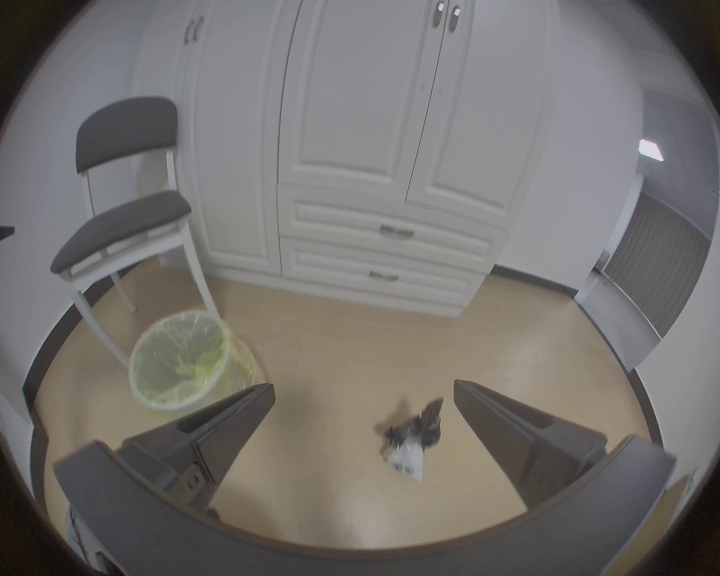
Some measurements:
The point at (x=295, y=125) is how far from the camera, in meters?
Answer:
It's about 0.429 m away.
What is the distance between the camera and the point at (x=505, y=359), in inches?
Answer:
Looks like 27.0 in.
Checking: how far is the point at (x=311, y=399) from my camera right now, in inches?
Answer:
The depth is 18.9 in.
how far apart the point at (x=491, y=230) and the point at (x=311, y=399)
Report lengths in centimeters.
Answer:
Approximately 77.6 cm.
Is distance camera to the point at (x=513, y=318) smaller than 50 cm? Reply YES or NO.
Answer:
NO
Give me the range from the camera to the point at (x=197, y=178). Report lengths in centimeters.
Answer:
I'd say 51.1 cm.
